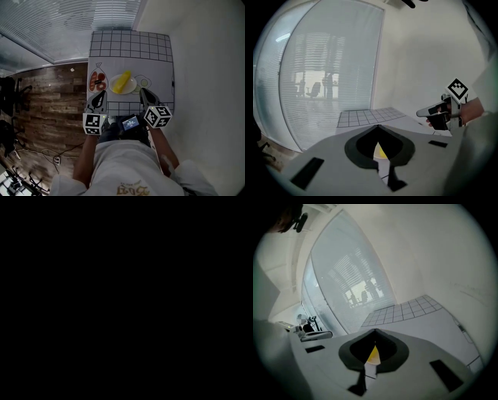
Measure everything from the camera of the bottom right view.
[request] Need to know if pixel <393, 262> is further from the camera than pixel <337, 281>. True or false?
[reply] false
[request] Which one is farther, camera-wise: pixel <340, 263> or pixel <348, 303>? Tell me briefly.
[reply] Farther: pixel <348, 303>
[request] Which lies at a shorter distance from the camera: pixel <421, 284> or pixel <359, 262>? Tell me briefly.
[reply] Pixel <421, 284>, by the look of it.
[request] Distance of pixel <393, 280> from the lens? Tell me briefly.
[reply] Maybe 17.8 inches.
